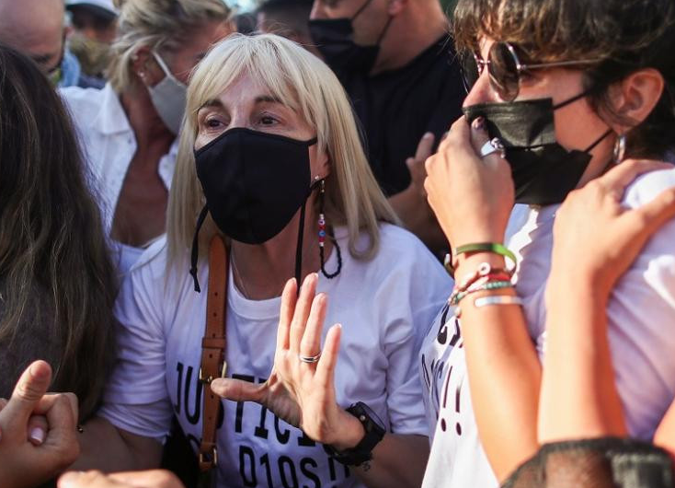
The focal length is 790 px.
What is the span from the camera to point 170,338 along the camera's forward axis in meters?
2.31

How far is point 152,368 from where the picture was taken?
2292mm

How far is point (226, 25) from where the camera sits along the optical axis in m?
3.93

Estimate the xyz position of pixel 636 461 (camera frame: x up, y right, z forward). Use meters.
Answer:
(-0.30, 0.41, 1.13)

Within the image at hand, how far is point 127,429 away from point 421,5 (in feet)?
8.88

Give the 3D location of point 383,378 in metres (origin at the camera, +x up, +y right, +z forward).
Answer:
(-0.37, 0.13, 2.21)

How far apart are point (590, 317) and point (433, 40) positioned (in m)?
2.93

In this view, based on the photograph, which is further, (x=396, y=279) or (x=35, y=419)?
(x=396, y=279)

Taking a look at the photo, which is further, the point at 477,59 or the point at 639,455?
the point at 477,59

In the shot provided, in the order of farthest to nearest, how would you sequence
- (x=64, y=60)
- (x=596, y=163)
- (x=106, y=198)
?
1. (x=64, y=60)
2. (x=106, y=198)
3. (x=596, y=163)

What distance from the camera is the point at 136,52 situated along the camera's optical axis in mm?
3903

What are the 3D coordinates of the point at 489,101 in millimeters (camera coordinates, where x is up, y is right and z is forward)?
(310, 330, 1768)

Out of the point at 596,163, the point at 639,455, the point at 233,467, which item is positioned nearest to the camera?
the point at 639,455

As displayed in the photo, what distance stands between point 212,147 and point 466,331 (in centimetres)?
105

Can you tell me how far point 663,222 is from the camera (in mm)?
1348

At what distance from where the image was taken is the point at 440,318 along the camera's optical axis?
1.95m

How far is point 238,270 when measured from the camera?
2374 millimetres

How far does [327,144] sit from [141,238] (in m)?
1.52

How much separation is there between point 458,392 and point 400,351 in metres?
0.55

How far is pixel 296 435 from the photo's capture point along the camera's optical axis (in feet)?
7.03

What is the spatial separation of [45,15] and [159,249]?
284 centimetres

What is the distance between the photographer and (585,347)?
126cm
